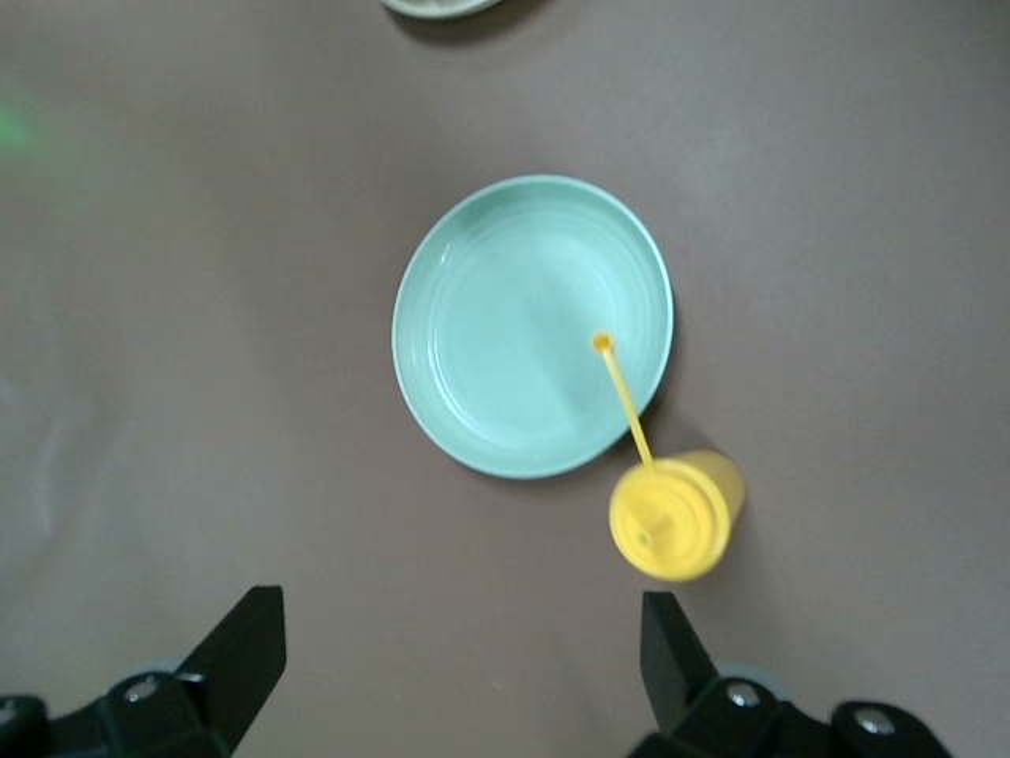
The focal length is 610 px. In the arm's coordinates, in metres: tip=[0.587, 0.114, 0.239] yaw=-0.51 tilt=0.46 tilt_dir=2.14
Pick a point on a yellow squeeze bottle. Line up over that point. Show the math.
Yellow squeeze bottle: pixel (676, 514)
Going straight down, the gripper lands at: (643, 508)
Gap right in the picture: about 0.042 m
Gap up in the picture: about 0.015 m
Picture right, in the arm's axes = (cos(yaw), sin(yaw)) = (cos(-0.51), sin(-0.51)) = (0.873, -0.488)
Picture up, in the arm's axes = (-sin(yaw), cos(yaw)) = (0.488, 0.873)
Move = gap right * picture right + gap up * picture up = 0.042 * (0.873, -0.488) + 0.015 * (0.488, 0.873) = (0.044, -0.007) m
Goal = tip + move = (0.587, 0.114) + (0.044, -0.007) = (0.631, 0.107) m
Length of the move = sqrt(0.044^2 + (-0.007)^2) = 0.045 m
Lined up already (within 0.02 m)? 0.045 >= 0.02, so no
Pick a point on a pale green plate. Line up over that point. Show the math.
Pale green plate: pixel (534, 324)
Going straight down, the gripper lands at: (643, 508)
Gap right in the picture: about -0.070 m
Gap up in the picture: about 0.123 m
Picture right, in the arm's axes = (cos(yaw), sin(yaw)) = (cos(-0.51), sin(-0.51)) = (0.873, -0.488)
Picture up, in the arm's axes = (-sin(yaw), cos(yaw)) = (0.488, 0.873)
Move = gap right * picture right + gap up * picture up = -0.070 * (0.873, -0.488) + 0.123 * (0.488, 0.873) = (-0.001, 0.142) m
Goal = tip + move = (0.587, 0.114) + (-0.001, 0.142) = (0.586, 0.256) m
Length of the move = sqrt((-0.001)^2 + 0.142^2) = 0.142 m
Lined up already (within 0.02 m)? 0.142 >= 0.02, so no
